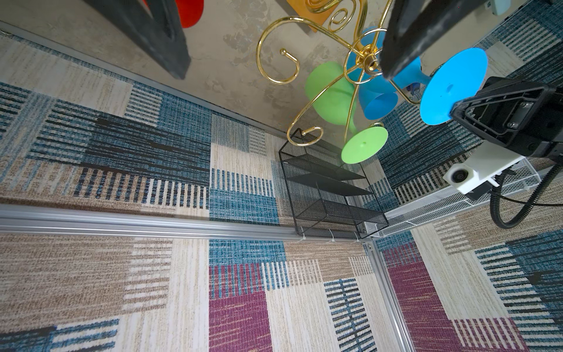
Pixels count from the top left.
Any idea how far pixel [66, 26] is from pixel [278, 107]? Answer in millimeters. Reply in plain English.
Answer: The distance separating pixel [66, 26] and pixel [278, 107] is roughly 510 mm.
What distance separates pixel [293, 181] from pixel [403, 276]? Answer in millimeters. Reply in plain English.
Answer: The straight-line distance between pixel [293, 181] and pixel [403, 276] is 508 mm.
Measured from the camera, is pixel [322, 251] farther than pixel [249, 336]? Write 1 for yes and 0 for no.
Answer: 1
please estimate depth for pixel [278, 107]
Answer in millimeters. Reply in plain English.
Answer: Along the camera's viewing axis, pixel [278, 107] is 671 mm out.
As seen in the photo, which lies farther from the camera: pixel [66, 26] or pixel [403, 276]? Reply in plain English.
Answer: Checking pixel [66, 26] against pixel [403, 276], the farther from the camera turns out to be pixel [403, 276].
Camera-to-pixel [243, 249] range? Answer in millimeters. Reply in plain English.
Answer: The z-distance from the camera to pixel [243, 249] is 501 mm.
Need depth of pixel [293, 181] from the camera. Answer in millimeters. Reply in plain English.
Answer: Pixel [293, 181] has a depth from the camera of 692 mm.
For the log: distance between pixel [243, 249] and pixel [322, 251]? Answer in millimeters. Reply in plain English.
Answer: distance from pixel [243, 249] to pixel [322, 251] is roughly 278 mm
